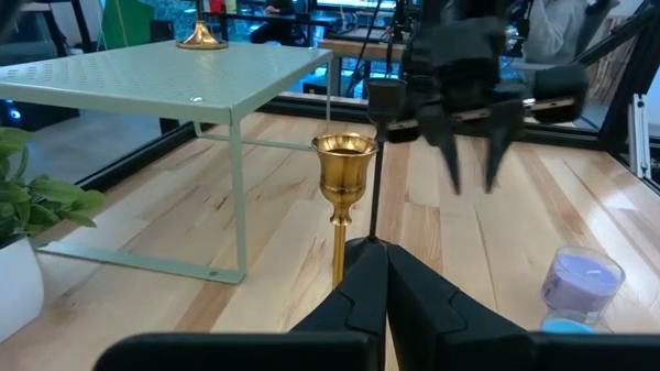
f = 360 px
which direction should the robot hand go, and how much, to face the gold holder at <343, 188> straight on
0.016 m to the left, 0.001 m up
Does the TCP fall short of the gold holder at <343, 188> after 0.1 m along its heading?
No
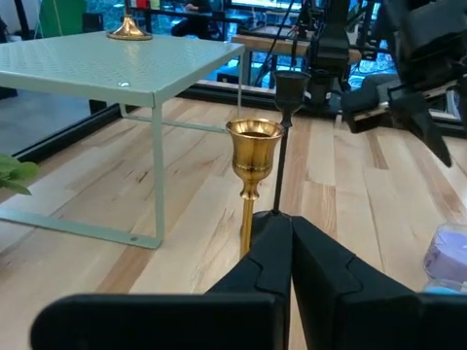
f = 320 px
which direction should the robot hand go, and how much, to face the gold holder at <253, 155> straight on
0.016 m to the left, 0.008 m up
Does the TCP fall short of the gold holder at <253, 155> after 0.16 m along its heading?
No
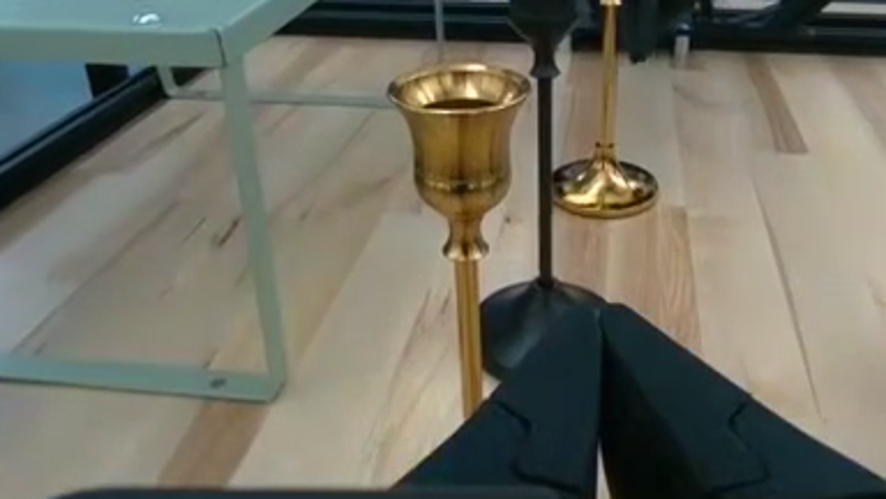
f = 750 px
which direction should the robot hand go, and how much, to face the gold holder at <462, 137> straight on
0.026 m to the left, 0.013 m up
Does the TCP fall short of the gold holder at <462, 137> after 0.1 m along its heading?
No
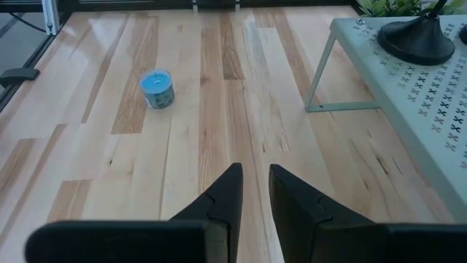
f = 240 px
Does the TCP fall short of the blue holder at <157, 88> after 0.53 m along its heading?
No
